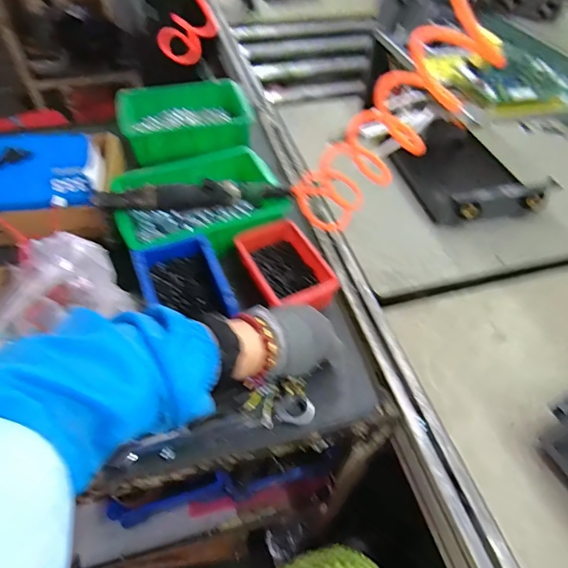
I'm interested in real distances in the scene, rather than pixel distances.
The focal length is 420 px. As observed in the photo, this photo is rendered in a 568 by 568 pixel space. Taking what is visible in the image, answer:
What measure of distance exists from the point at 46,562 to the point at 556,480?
0.494m

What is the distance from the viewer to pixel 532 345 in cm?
57.1

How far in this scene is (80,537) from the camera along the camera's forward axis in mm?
712

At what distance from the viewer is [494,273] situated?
663 millimetres

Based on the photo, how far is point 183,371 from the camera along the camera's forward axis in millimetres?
331

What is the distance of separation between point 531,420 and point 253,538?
2.679 feet

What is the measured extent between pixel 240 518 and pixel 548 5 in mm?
1717

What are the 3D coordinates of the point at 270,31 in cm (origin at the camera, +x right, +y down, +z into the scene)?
(-4.5, -81.3, 134.9)

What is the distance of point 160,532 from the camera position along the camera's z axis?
751mm

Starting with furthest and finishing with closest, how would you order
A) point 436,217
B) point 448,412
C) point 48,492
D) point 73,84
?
point 73,84 > point 436,217 > point 448,412 > point 48,492

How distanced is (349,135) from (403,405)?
17.17 inches

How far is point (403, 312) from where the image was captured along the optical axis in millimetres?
614

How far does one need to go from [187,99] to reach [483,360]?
76.2cm

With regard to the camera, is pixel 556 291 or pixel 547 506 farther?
pixel 556 291

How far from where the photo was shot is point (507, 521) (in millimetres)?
448

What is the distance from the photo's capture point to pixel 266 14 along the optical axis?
143.4 cm

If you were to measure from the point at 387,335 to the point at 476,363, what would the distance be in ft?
0.404

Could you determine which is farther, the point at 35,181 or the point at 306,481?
the point at 306,481

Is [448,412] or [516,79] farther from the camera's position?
[516,79]

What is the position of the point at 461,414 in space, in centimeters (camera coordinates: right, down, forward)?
(22.5, 16.5, 53.1)

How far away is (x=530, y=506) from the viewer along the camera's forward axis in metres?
0.448

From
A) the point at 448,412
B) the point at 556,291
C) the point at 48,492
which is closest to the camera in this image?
the point at 48,492

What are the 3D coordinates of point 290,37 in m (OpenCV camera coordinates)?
(0.020, -0.797, 1.352)
